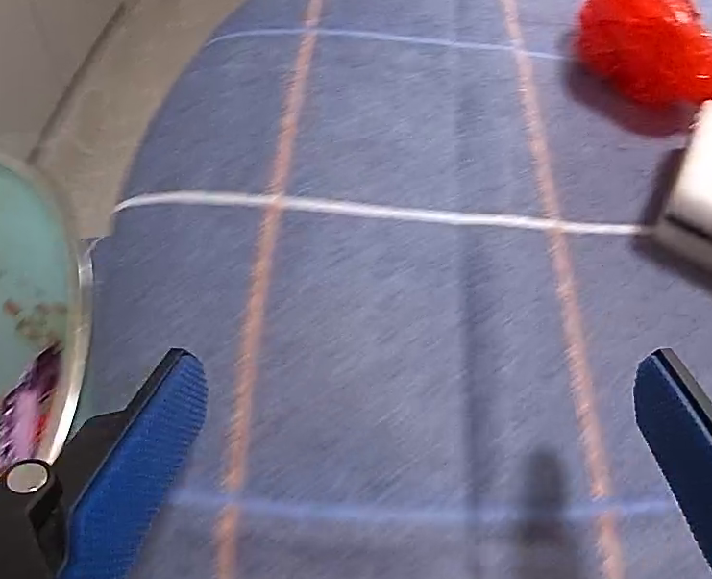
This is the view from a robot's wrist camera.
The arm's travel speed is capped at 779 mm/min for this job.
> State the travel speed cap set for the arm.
The arm's travel speed is capped at 779 mm/min.
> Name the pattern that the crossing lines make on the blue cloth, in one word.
Checked
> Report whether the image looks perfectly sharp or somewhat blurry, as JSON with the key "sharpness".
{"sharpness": "somewhat blurry"}
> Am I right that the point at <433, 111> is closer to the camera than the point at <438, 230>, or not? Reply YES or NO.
NO
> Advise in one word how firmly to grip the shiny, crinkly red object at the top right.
Gently
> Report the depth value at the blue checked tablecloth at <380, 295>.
16.7 centimeters
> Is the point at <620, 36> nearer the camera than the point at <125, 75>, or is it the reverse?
The point at <620, 36>
